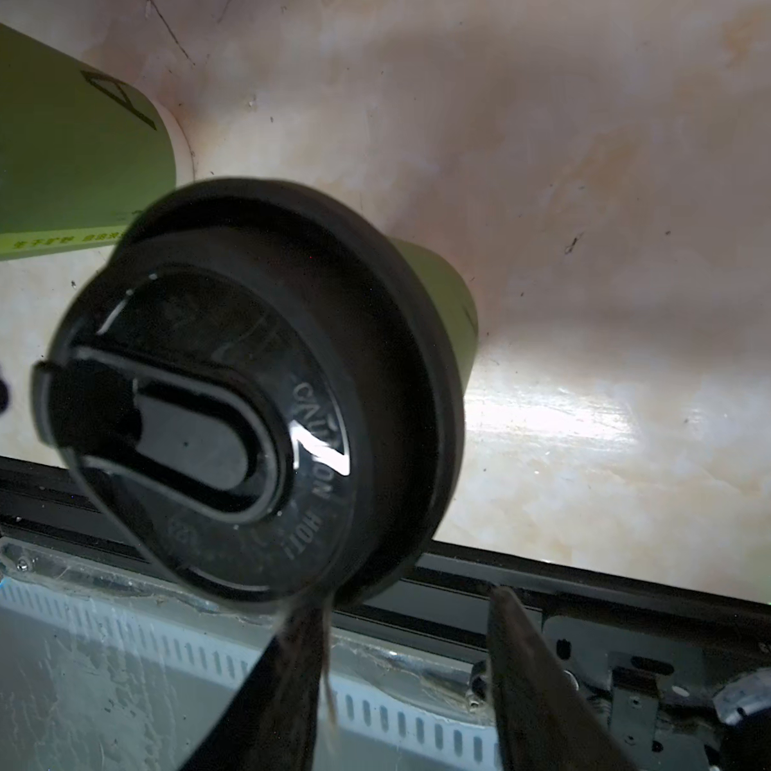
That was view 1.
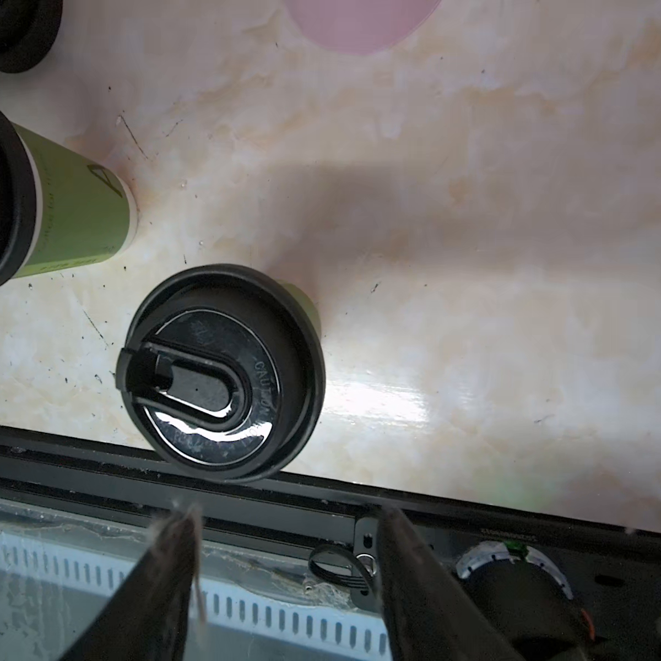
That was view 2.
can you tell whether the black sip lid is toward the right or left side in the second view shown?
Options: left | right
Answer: left
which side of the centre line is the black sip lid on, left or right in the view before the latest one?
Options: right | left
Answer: left
